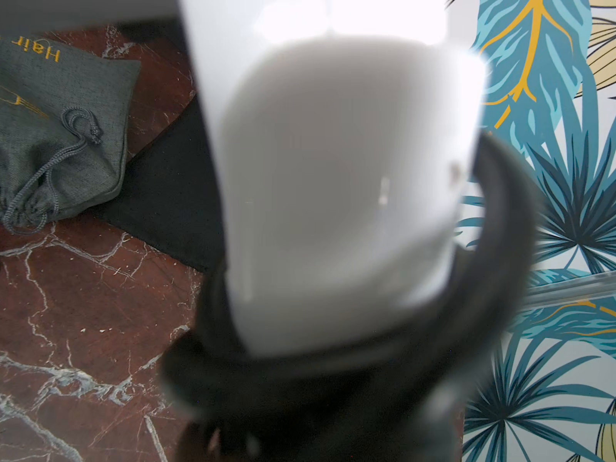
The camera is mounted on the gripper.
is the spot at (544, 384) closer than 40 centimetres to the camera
no

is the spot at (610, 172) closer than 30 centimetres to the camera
no

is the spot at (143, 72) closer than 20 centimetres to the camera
no

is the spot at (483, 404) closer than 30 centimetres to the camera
no

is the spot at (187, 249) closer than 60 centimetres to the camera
yes

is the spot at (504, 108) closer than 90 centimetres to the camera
yes

